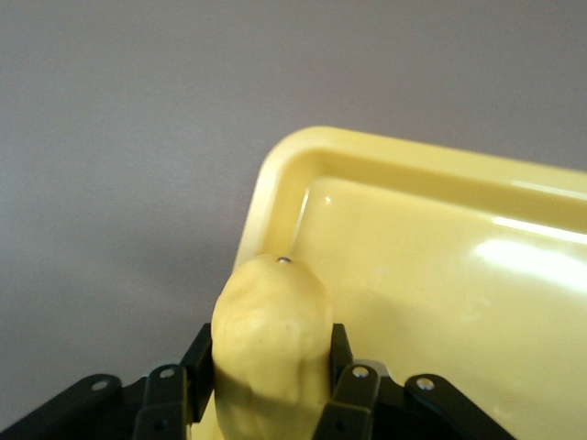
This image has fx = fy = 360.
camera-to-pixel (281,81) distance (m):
0.255
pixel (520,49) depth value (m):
0.212
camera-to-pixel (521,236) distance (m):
0.201
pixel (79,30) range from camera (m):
0.318
